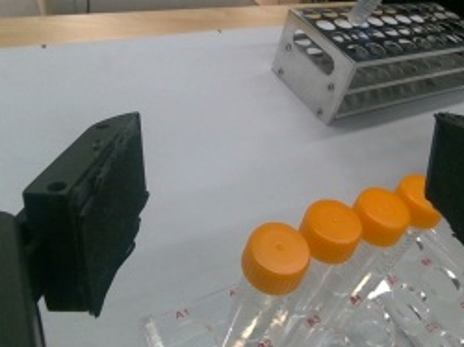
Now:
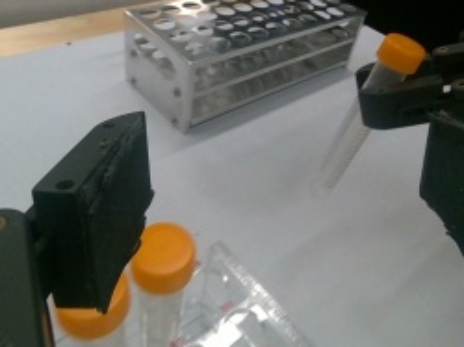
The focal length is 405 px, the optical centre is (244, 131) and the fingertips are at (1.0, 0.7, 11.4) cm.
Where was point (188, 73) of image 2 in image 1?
[350, 70]
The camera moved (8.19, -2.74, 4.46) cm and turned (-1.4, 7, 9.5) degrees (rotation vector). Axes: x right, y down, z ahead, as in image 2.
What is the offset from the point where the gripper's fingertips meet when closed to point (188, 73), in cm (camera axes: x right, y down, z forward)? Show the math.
Same point in image 1: (350, 70)
Lens distortion: small
Without the rotation = (350, 70) rotated by (1.4, -7, -9.5) degrees = (287, 49)
Shift in x = 287 − 188 = 99 px
Pixels from centre = 287 − 244 = 43 px
Depth = (focal length × move right − pixels from centre × move ahead) ÷ shift = (405 × 8.19 − 43 × 4.46) ÷ 99 = (3316.95 − 191.78) ÷ 99 = 3125.17 ÷ 99 = 31.6 cm
Right of the camera = (x − centre x) × depth ÷ focal length = (188 − 244) × 31.6 ÷ 405 = -4.4 cm
Down from the camera = (y − centre y) × depth ÷ focal length = (73 − 131) × 31.6 ÷ 405 = -4.5 cm
Offset = (right, down, depth) − fingertips = (-4.4, -4.5, 31.6) − (1.0, 0.7, 11.4) = (-5.4, -5.2, 20.2) cm
Between the fingers? no
